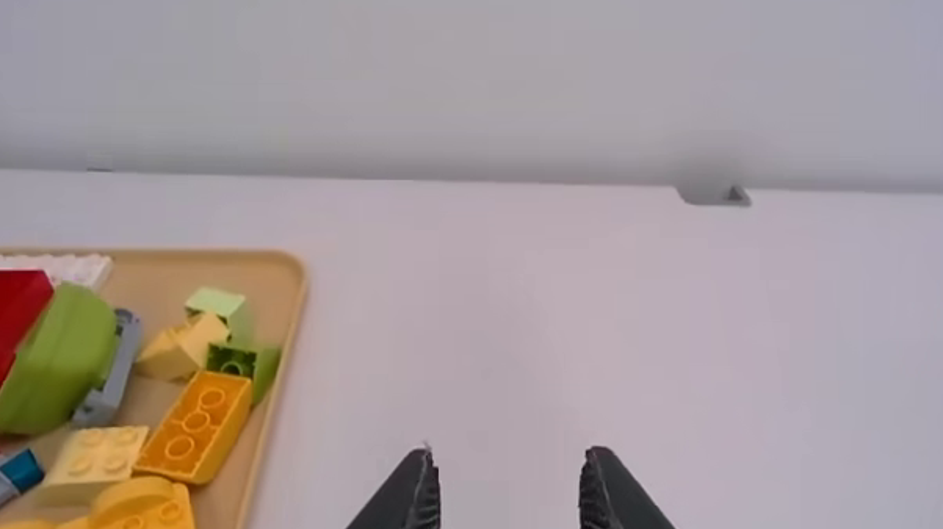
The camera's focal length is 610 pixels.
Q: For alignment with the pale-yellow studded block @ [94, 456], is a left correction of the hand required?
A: Yes.
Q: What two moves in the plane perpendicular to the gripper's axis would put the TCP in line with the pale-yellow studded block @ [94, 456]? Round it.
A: The gripper should go 8 inches left and 6 inches down.
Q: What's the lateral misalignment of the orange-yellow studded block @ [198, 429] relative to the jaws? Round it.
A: Probably 6 inches left.
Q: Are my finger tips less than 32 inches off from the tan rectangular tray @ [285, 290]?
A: Yes.
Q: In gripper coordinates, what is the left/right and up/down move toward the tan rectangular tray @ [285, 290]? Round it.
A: The alignment correction needed for the tan rectangular tray @ [285, 290] in the gripper frame is 6 inches left and 5 inches down.
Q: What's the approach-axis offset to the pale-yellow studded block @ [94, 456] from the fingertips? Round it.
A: 6 inches more.
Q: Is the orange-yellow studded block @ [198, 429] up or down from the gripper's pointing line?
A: It's down.
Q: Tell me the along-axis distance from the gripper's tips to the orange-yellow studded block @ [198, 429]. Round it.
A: Approximately 7 inches.
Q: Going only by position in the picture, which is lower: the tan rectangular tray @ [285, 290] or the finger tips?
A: The finger tips are lower in the picture.
